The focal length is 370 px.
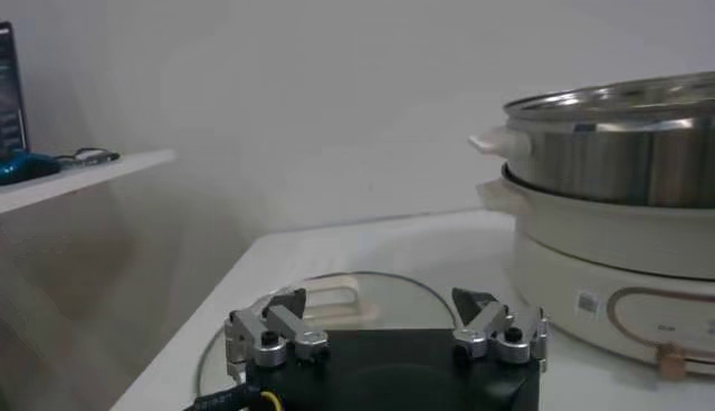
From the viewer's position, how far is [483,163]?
71.1cm

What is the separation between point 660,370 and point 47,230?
1.097m

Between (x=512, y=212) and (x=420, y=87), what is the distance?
0.389m

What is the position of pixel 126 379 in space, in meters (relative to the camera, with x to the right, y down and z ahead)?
(-0.608, 0.441, 0.942)

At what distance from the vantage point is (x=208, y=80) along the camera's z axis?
70.3 centimetres

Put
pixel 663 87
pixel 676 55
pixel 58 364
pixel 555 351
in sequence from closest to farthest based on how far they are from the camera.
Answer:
pixel 555 351
pixel 663 87
pixel 676 55
pixel 58 364

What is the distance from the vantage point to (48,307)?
89.2 centimetres

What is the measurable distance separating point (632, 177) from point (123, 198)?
88.6cm

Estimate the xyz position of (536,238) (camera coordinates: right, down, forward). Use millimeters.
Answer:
(172, 29, 358)

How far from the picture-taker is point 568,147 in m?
0.295

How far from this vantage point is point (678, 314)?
0.270 m

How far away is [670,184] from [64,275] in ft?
3.658

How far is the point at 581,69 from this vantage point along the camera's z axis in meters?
0.646

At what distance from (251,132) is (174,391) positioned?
492 millimetres

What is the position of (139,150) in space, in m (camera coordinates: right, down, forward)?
(-0.460, -0.122, 0.755)

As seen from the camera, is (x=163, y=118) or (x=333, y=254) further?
(x=163, y=118)

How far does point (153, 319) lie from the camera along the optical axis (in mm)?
880

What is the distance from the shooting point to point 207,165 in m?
0.754

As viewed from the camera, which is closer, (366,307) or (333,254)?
(366,307)

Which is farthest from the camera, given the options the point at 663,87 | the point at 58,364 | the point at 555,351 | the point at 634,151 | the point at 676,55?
the point at 58,364

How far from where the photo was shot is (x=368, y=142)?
2.346ft

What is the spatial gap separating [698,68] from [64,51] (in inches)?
45.89

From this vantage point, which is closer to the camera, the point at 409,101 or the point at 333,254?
the point at 333,254
